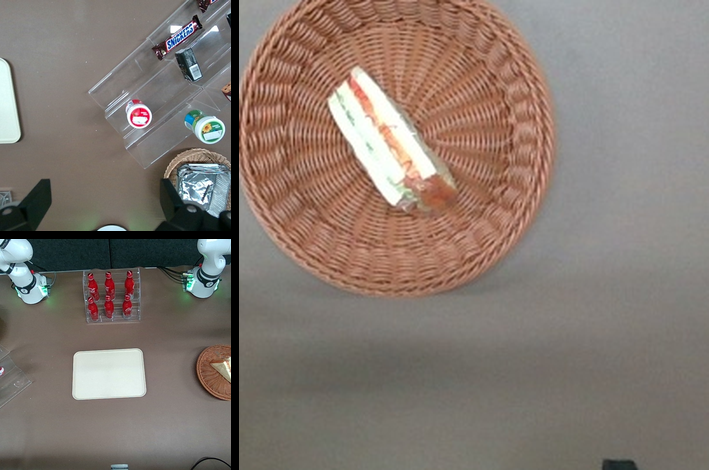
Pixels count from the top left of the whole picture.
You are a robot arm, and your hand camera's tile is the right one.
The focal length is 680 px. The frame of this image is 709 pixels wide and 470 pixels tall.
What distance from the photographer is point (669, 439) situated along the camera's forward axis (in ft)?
2.415

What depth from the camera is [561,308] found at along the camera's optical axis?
70.6cm

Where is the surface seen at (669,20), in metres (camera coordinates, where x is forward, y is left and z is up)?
(0.654, -0.186, 0.204)

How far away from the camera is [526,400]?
725mm

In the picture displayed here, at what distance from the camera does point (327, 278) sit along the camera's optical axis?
638 mm

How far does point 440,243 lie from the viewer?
0.667 m

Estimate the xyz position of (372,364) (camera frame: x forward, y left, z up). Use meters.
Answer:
(0.715, 0.108, -0.137)

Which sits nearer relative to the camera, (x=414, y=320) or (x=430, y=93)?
(x=430, y=93)

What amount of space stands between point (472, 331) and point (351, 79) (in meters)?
0.281

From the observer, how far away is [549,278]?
700 mm

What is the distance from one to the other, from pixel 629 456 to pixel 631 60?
419 millimetres

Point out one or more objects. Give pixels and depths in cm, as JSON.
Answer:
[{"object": "sandwich", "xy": [391, 141], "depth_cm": 57.0}]

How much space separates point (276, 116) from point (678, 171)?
15.56 inches

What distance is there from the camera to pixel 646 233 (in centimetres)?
69.2

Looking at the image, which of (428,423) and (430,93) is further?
(428,423)

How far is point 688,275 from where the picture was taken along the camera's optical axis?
2.301 ft

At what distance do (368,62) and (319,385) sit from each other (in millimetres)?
340

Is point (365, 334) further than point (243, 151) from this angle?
Yes
